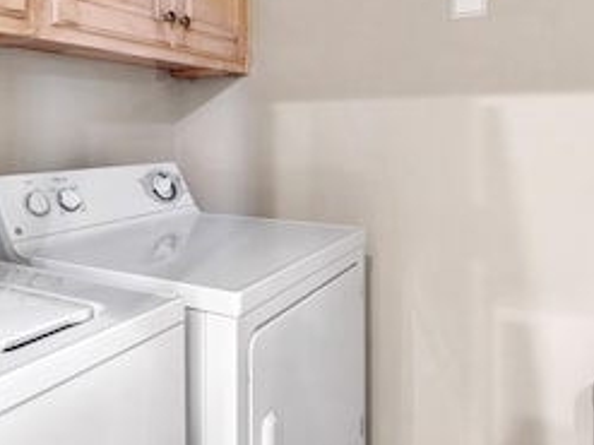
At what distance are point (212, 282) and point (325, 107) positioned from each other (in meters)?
0.99

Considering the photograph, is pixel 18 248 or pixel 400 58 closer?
pixel 18 248

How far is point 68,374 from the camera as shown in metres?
0.79

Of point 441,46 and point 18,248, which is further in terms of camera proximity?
point 441,46

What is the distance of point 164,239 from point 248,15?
913mm

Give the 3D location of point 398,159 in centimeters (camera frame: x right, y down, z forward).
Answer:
(29, -21, 187)

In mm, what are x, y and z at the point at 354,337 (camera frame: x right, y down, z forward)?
(134, 288, 1686)

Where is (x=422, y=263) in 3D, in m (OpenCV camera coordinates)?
(0.35, 0.10, 1.89)

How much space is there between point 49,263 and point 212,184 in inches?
38.5

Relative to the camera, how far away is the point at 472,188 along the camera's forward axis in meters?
1.80

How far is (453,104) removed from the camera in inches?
69.7

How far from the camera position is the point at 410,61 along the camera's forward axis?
5.91ft

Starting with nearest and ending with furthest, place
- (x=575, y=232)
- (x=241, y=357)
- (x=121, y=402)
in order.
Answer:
1. (x=121, y=402)
2. (x=241, y=357)
3. (x=575, y=232)

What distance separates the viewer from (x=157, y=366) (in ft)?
3.19

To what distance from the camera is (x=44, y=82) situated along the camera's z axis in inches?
64.1

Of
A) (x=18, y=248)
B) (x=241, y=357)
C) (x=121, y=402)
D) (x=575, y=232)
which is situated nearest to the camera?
(x=121, y=402)

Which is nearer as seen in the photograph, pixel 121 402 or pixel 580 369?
pixel 121 402

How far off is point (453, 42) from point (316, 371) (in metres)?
1.00

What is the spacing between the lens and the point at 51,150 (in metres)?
1.68

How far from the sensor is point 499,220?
70.2 inches

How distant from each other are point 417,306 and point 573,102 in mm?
723

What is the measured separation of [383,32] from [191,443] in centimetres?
129

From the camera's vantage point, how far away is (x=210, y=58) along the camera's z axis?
180 cm
